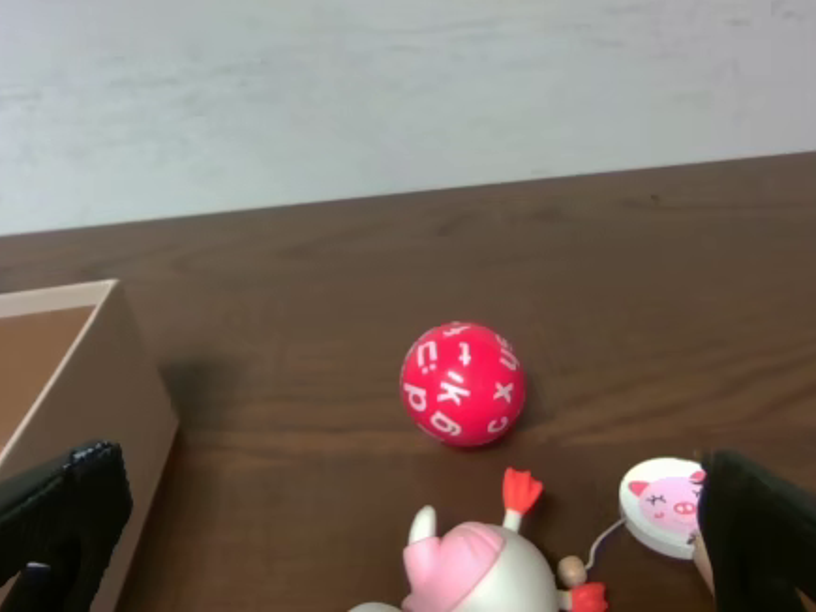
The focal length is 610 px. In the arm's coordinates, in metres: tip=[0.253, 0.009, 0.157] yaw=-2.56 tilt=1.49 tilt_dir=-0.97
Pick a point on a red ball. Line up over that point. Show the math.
Red ball: pixel (462, 374)
Going straight down, the gripper lands: below the image
Error right in the image ≈ 0.006 m
Error up in the image ≈ 0.159 m
Image right, in the arm's axes = (cos(yaw), sin(yaw)) = (cos(-2.56), sin(-2.56)) = (-0.836, -0.549)
Image up, in the arm's axes = (-sin(yaw), cos(yaw)) = (0.549, -0.836)
Move = error right × image right + error up × image up = 0.006 × (-0.836, -0.549) + 0.159 × (0.549, -0.836) = (0.082, -0.136) m
Goal = tip + move = (0.253, 0.009) + (0.082, -0.136) = (0.335, -0.127) m
Length of the move = √(0.082² + (-0.136)²) = 0.159 m
Lined up before the move (within 0.02 m)? 0.159 ≥ 0.02, so no
